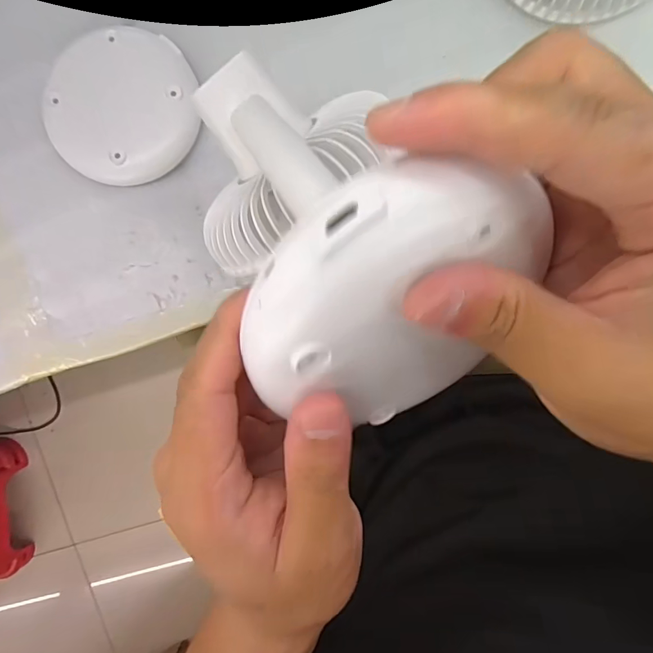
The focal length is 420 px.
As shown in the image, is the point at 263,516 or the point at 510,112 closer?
the point at 510,112

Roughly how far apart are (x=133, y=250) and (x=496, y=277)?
0.908 feet

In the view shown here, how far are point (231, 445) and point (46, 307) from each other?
285mm

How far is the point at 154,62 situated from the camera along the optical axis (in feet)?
0.975

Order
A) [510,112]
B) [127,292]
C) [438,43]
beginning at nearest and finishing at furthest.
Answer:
[510,112] < [438,43] < [127,292]

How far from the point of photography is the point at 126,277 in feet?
1.042

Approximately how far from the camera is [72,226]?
309 millimetres

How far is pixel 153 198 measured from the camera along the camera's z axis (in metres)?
0.308

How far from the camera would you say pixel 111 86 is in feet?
0.962

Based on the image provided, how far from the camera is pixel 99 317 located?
0.331 metres

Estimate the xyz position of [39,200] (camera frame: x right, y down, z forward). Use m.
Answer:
(-0.209, -0.092, 0.309)

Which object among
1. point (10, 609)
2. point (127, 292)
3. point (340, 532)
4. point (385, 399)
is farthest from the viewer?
point (10, 609)

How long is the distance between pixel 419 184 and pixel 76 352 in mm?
333

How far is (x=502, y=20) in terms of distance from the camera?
0.285 metres

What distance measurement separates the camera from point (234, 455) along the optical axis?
0.441 feet

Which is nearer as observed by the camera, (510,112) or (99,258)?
(510,112)

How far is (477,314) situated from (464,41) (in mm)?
267

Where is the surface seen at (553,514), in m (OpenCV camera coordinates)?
(0.123, 0.102, 0.230)

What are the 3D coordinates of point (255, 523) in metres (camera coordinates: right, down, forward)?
(-0.023, 0.063, 0.136)

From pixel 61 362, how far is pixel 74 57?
0.737ft

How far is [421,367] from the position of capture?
14.9cm

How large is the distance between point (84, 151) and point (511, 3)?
307mm

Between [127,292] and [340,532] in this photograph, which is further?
[127,292]
